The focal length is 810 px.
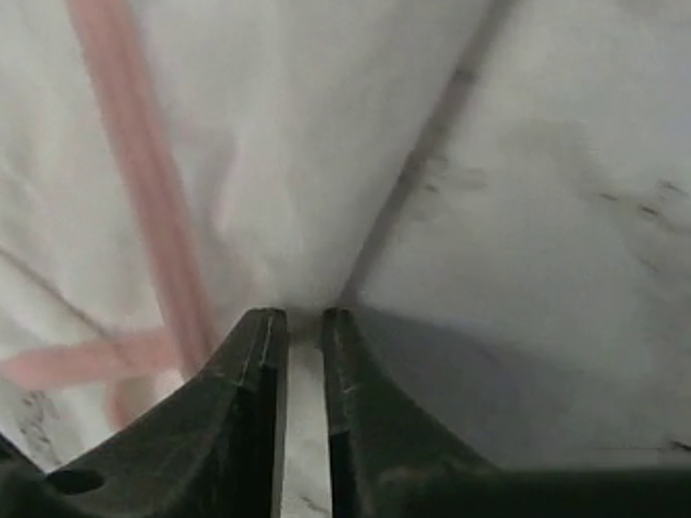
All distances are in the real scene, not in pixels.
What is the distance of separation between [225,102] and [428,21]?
40mm

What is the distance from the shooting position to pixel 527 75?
0.386 feet

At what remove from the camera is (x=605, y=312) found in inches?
4.98

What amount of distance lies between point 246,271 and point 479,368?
47 mm

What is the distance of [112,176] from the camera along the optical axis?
16.2cm

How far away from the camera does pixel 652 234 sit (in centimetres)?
11.8

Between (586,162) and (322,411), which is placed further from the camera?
(322,411)

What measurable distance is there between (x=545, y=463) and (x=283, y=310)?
53 mm

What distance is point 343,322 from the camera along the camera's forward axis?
131 millimetres

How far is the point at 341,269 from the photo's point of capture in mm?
146

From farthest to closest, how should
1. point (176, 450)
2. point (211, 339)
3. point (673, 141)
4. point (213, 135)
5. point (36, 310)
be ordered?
point (36, 310), point (211, 339), point (213, 135), point (673, 141), point (176, 450)

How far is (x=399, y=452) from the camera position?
8.1 cm

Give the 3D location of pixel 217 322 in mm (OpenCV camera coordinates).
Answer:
(-26, 13, 163)

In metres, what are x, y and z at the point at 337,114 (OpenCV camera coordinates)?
(-0.001, -0.024, 0.131)

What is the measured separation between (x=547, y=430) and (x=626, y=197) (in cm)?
4.5

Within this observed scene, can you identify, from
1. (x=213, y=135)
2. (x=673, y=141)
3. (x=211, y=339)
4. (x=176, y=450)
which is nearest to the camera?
(x=176, y=450)

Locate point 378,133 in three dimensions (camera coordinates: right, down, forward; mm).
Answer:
(5, -20, 131)

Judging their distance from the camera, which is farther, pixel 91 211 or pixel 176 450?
pixel 91 211

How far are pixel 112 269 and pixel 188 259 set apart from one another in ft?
0.073

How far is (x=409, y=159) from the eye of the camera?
0.133m

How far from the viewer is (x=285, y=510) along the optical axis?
0.594 feet

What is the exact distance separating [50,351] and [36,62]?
0.231 ft
